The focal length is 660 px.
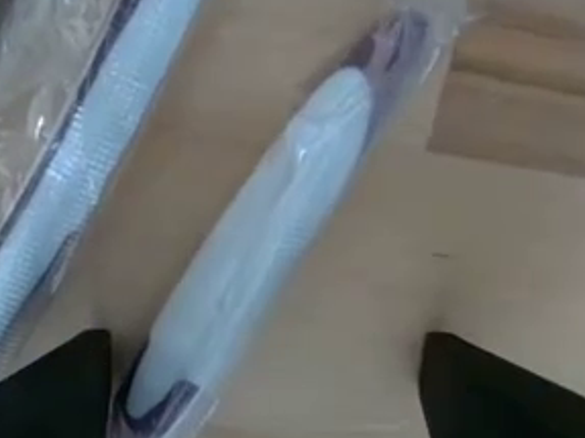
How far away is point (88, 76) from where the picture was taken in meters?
0.087

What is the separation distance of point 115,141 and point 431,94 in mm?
43

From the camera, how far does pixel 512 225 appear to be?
99 millimetres

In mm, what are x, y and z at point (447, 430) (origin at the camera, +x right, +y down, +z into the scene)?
(22, 31, 98)

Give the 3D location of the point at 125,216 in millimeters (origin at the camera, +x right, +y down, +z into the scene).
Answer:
(-24, 0, 93)

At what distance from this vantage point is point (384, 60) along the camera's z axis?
0.090m

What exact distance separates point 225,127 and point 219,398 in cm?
4.1

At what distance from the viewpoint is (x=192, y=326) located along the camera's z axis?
0.093 metres

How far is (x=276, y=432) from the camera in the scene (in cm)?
10.4

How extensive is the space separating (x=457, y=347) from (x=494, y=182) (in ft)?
0.080

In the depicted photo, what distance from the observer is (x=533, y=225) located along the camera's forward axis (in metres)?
0.099

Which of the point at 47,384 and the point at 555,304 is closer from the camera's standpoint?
the point at 47,384

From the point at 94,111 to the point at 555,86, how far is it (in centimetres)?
6.2

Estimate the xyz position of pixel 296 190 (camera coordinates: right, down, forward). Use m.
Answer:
(0.000, -0.004, 0.090)

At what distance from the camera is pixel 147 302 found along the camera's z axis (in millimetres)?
96

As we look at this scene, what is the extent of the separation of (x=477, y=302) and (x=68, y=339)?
61mm

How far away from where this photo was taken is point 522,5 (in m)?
0.091

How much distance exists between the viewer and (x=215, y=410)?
0.102 m

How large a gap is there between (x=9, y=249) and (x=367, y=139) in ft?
0.173
